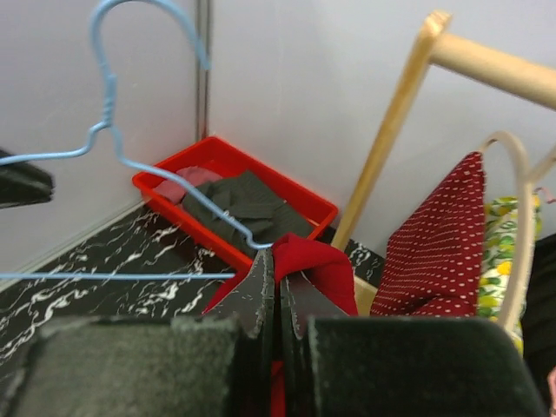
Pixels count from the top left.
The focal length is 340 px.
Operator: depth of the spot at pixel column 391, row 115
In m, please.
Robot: 0.355
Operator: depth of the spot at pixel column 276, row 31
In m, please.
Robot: 0.710
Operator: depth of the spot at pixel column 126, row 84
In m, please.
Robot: 0.715
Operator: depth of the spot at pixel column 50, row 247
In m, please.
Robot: 0.722
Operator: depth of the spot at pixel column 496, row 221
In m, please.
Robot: 0.470
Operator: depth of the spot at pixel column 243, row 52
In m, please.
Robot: 0.782
